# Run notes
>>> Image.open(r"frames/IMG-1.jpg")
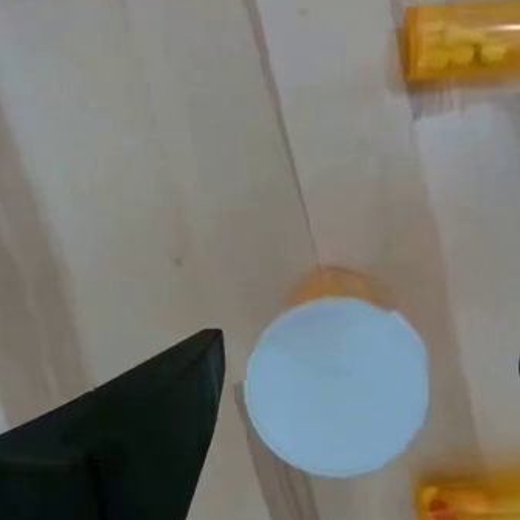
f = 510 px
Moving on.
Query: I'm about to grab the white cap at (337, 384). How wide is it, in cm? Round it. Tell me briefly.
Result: That'd be about 4 centimetres.
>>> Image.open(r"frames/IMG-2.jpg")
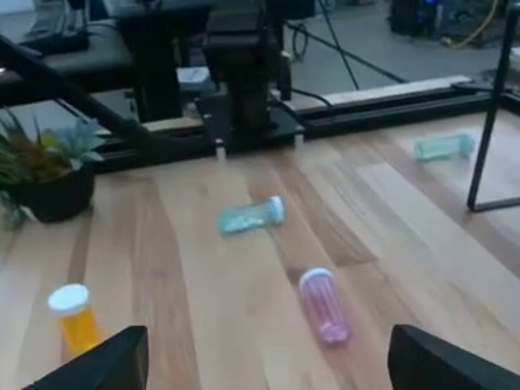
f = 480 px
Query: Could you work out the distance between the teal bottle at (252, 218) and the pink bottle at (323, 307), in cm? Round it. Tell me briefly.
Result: approx 15 centimetres
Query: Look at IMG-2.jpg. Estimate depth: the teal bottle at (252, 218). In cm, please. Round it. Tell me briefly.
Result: It's about 48 centimetres away.
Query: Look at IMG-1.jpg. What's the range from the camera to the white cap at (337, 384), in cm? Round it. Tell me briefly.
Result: 12 centimetres, roughly.
